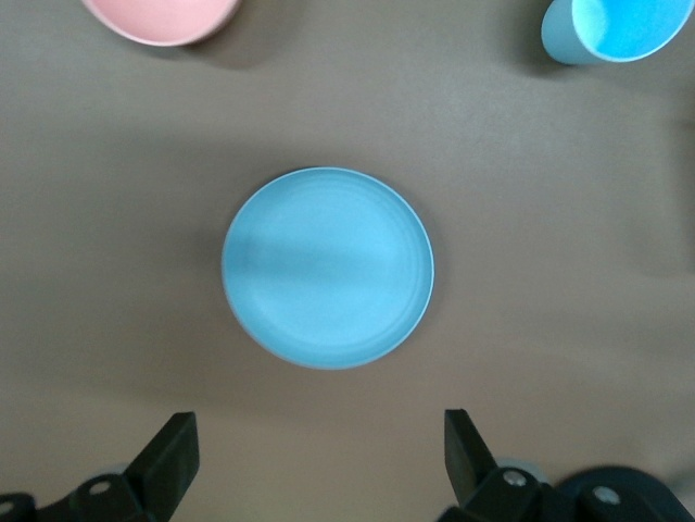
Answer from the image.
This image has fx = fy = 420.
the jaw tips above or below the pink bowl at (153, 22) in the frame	below
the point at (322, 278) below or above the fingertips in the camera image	above
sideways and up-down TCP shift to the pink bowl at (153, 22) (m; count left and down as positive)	[0.151, -0.237]
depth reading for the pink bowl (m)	0.347
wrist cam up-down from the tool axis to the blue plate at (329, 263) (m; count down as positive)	-0.029
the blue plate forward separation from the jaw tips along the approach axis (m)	0.260
